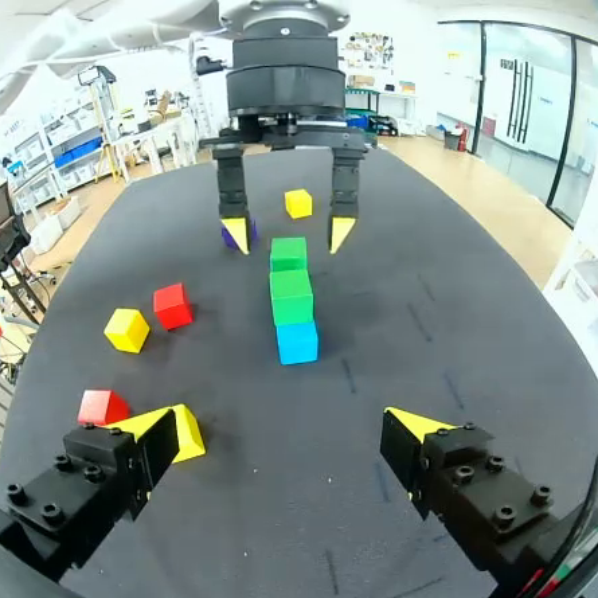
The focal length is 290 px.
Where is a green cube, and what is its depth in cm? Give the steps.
Location: (288, 285)
Endpoints: (289, 270), (294, 322)
Apparent size = √((294 - 289)² + (322 - 270)²) = 52 px
True size ≈ 4.0 cm
Depth = focal length × true size / apparent size = 290 × 4.0 / 52 = 22.3 cm
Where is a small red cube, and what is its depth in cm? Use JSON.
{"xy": [171, 308], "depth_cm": 24.8}
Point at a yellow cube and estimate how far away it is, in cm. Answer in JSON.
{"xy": [126, 329], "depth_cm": 22.9}
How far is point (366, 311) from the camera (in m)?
0.267
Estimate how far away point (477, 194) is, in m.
2.155
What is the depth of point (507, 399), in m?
0.186
